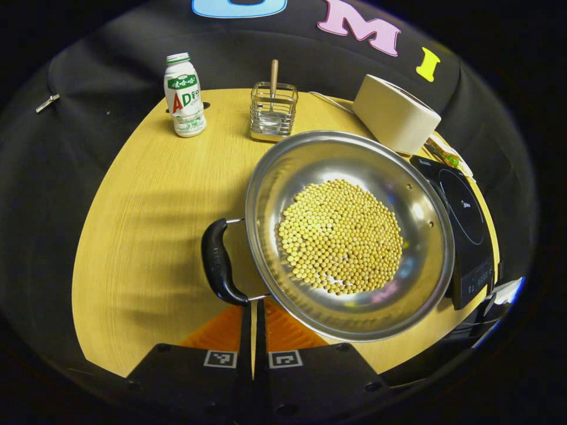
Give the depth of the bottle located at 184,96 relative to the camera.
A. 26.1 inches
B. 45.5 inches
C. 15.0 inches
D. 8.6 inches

D. 8.6 inches

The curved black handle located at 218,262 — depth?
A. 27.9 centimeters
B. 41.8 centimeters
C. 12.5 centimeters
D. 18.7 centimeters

C. 12.5 centimeters

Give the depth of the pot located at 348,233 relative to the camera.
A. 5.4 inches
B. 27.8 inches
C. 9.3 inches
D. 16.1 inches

C. 9.3 inches

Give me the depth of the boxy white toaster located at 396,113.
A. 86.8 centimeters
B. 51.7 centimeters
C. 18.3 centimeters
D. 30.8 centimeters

D. 30.8 centimeters

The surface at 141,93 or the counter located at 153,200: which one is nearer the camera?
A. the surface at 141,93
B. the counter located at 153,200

B. the counter located at 153,200

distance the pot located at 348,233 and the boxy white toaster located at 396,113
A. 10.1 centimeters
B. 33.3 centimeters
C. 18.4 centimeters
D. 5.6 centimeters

B. 33.3 centimeters

